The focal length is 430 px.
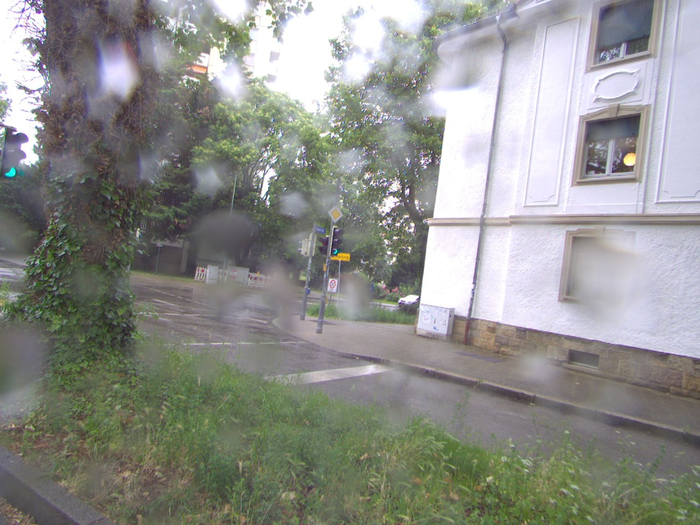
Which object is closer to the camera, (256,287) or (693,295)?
(693,295)

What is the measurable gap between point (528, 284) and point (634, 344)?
2824 mm

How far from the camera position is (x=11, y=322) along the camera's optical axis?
7.23 metres

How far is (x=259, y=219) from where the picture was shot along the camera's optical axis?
109 ft

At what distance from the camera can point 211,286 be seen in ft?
102

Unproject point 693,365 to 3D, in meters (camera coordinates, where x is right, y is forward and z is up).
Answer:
(7.39, 9.71, -2.16)

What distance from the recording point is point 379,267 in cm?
6439

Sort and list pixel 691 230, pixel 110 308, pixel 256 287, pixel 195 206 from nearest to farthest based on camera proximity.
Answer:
pixel 110 308, pixel 691 230, pixel 195 206, pixel 256 287

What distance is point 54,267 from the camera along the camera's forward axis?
27575mm

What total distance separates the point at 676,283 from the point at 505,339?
4113 mm

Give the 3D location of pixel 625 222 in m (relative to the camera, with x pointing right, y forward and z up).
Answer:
(6.67, 10.91, 0.91)

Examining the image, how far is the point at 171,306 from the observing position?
539 inches

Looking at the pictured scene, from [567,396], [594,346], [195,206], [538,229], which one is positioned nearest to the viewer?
[567,396]

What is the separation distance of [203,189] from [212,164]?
83.2 inches

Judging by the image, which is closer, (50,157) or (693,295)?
(693,295)

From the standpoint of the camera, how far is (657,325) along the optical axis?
1030cm

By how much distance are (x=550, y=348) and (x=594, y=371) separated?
1.13 metres

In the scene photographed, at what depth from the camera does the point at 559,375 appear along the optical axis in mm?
10453

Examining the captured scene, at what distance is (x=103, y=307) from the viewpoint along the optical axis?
411cm

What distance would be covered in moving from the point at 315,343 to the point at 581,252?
298 inches

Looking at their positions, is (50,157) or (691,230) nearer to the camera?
(691,230)

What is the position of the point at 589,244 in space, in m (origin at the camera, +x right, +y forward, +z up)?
(6.42, 12.04, 0.45)

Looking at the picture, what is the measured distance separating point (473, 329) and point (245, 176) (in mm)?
30205
